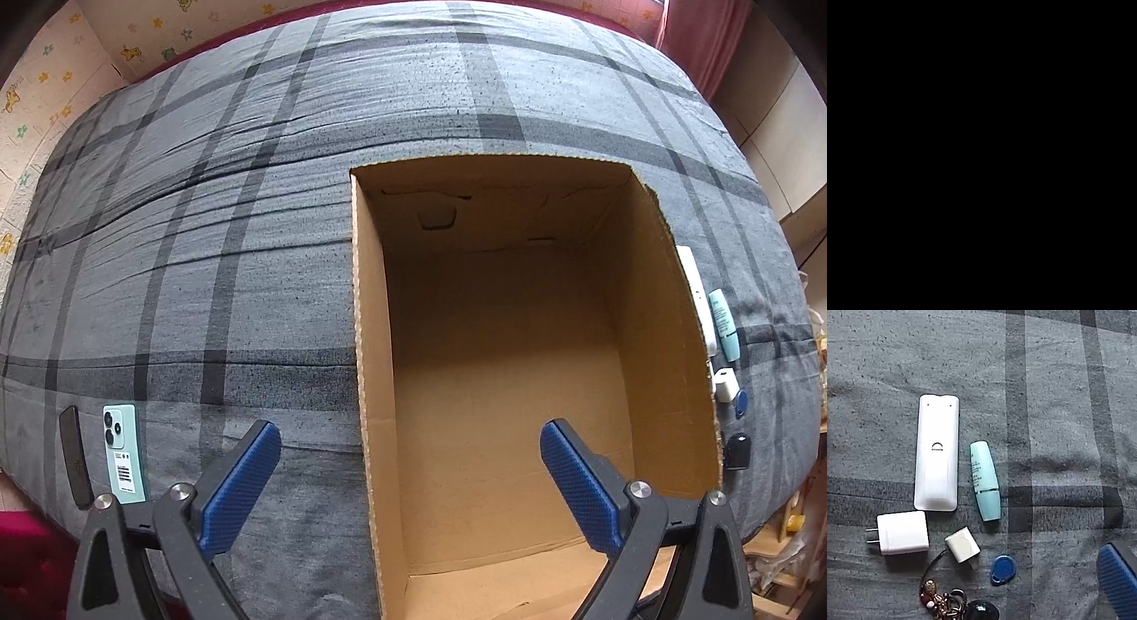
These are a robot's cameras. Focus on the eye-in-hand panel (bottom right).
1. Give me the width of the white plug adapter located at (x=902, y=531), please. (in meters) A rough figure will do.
Around 0.05 m across.
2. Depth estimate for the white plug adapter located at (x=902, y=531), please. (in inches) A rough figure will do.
13 in, roughly.
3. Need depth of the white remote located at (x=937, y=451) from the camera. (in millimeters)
The white remote located at (x=937, y=451) sits about 364 mm away.
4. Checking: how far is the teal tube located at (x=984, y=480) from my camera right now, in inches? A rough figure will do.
14 in.
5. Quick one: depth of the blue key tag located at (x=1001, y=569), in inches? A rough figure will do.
It's roughly 13 in from the lens.
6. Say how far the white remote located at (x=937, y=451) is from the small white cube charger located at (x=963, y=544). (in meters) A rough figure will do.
Somewhere around 0.10 m.
